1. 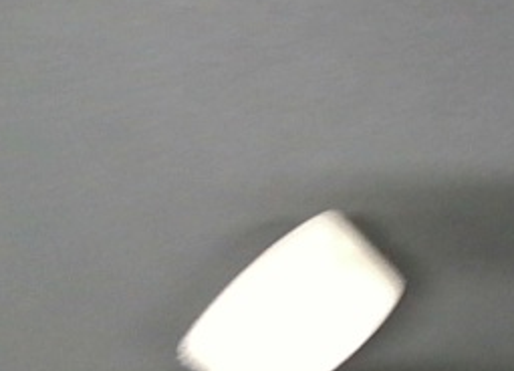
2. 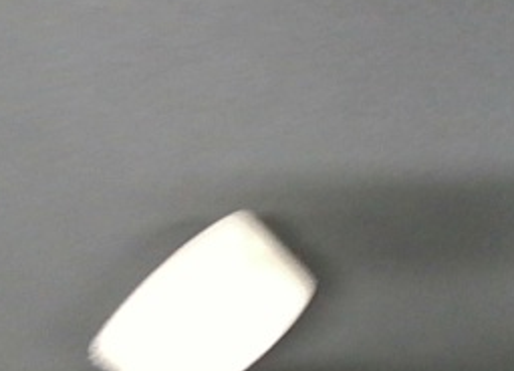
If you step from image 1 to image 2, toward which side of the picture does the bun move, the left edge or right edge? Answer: left edge
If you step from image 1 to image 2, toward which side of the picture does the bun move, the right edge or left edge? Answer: left edge
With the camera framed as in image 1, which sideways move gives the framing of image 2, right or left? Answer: right
